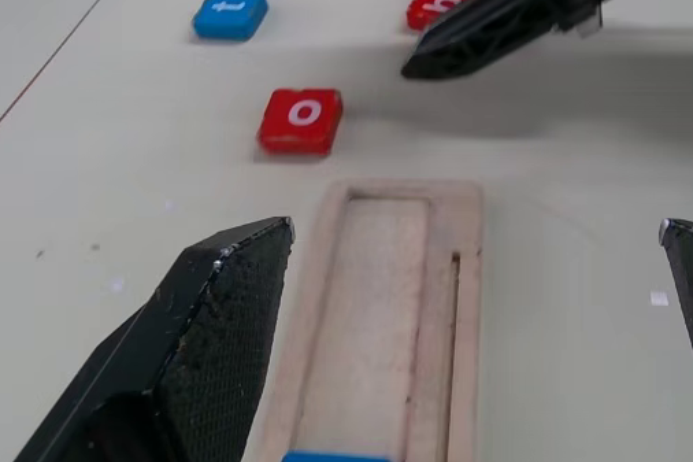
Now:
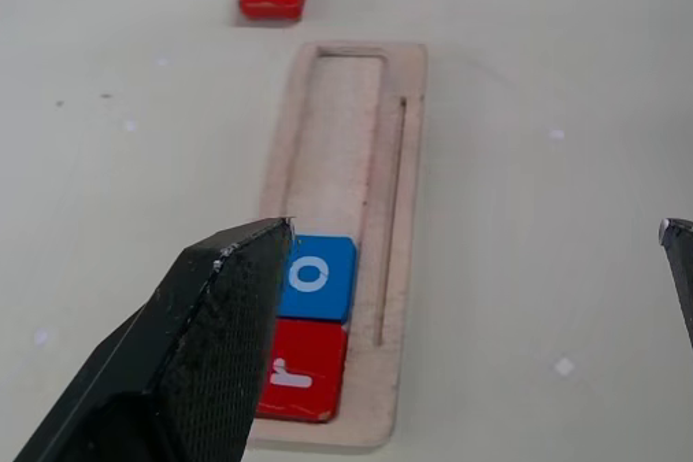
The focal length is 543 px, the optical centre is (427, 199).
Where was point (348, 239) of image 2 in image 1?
[386, 461]
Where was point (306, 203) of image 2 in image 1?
[331, 400]
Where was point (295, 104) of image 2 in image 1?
[320, 261]
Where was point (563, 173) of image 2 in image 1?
[674, 355]
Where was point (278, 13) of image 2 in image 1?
[303, 147]
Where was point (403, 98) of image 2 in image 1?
[455, 252]
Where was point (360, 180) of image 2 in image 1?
[403, 366]
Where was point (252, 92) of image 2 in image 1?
hidden
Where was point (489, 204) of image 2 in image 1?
[579, 402]
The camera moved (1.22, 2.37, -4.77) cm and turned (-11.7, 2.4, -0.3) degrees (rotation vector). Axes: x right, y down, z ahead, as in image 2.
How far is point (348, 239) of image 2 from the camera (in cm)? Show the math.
In image 1: (386, 461)
Lens distortion: small
Without the rotation = (386, 461) rotated by (11.7, -2.4, 0.3) degrees = (366, 335)
Parallax in y = 335 - 239 = 96 px
Pixels from centre = 335 - 199 = 136 px
Depth = (focal length * move down - pixels from centre * move ahead) / parallax = (543 * 2.37 - 136 * (-4.77)) / 96 = (1286.91 - (-648.72)) / 96 = 1935.63 / 96 = 20.2 cm
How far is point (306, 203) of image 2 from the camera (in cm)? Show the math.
In image 1: (331, 400)
Lens distortion: small
Without the rotation = (331, 400) rotated by (11.7, -2.4, 0.3) degrees = (312, 282)
Parallax in y = 282 - 203 = 79 px
Pixels from centre = 282 - 199 = 83 px
Depth = (focal length * move down - pixels from centre * move ahead) / parallax = (543 * 2.37 - 83 * (-4.77)) / 79 = (1286.91 - (-395.91)) / 79 = 1682.82 / 79 = 21.3 cm
